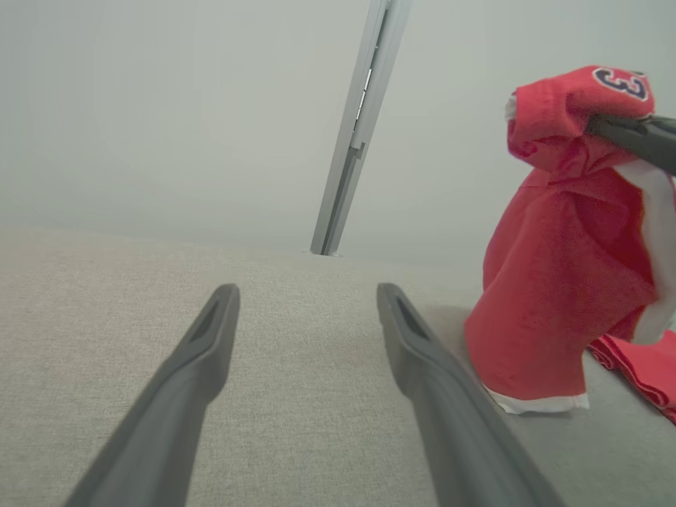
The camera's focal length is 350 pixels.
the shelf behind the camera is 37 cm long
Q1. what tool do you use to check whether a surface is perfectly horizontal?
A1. a spirit level

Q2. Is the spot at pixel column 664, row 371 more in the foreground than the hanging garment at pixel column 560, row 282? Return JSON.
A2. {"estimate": false}

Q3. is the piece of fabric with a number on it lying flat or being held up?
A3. being held up

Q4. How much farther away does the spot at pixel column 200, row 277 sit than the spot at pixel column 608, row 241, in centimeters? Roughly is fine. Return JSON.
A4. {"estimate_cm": 13}

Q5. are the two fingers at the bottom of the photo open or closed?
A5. open

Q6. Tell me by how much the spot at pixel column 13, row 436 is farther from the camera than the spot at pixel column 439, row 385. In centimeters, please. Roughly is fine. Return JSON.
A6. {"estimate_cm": 11}

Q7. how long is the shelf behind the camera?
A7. 37 cm

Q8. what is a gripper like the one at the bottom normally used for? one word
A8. grasping

